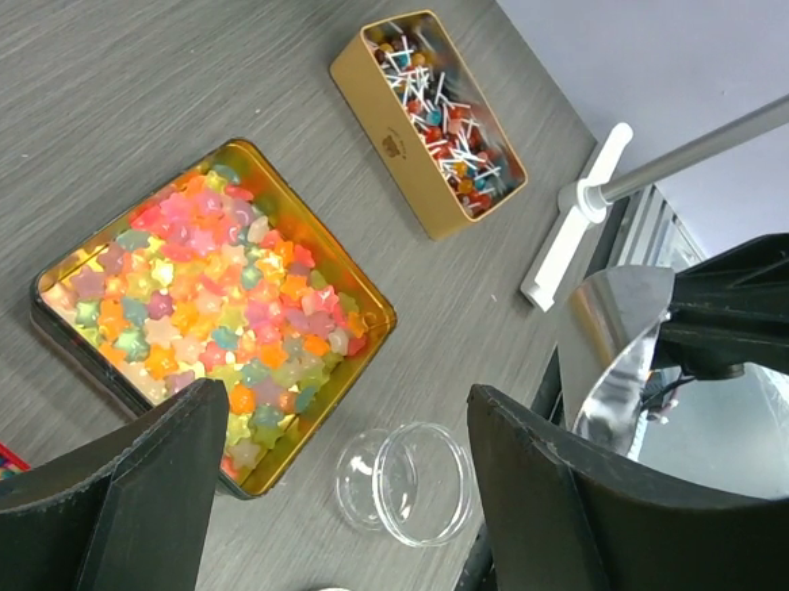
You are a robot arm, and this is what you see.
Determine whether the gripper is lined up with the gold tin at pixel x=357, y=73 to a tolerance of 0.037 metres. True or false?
false

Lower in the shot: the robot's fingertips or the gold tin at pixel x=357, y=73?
the robot's fingertips

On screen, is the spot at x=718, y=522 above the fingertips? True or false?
false

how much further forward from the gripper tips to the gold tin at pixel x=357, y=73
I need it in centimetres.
37.7

